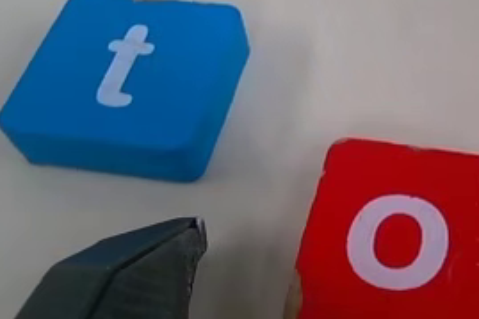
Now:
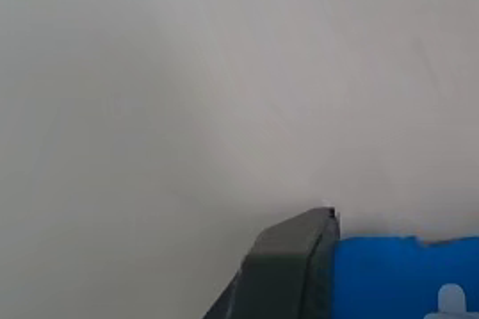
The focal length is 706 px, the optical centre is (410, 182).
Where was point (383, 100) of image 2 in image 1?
out of view
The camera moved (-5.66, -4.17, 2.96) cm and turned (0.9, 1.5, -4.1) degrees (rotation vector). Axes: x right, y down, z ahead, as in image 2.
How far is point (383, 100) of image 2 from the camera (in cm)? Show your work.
Match in image 1: out of view, so can't triangulate
Depth ≈ 12.1 cm
